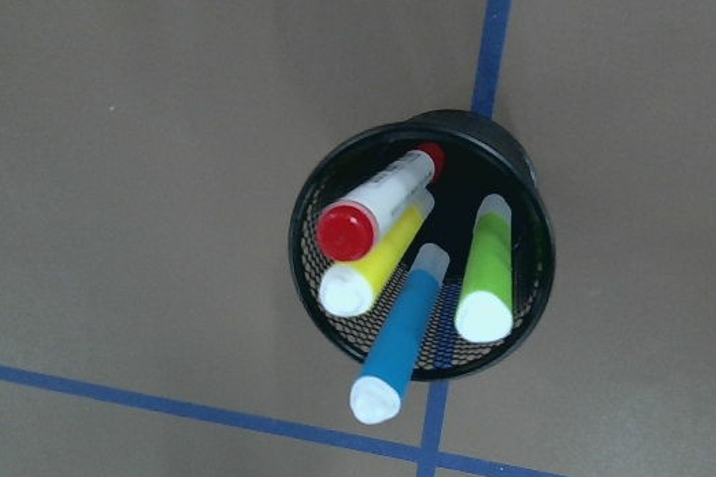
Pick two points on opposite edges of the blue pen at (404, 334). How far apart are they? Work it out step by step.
Actual size ≈ 1.4 cm
Endpoints: (382, 327), (421, 340)
Size in the image = √((421 − 382)² + (340 − 327)²) = 41 px
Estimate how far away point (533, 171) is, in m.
0.290
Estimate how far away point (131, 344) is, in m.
0.360
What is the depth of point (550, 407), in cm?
33.2
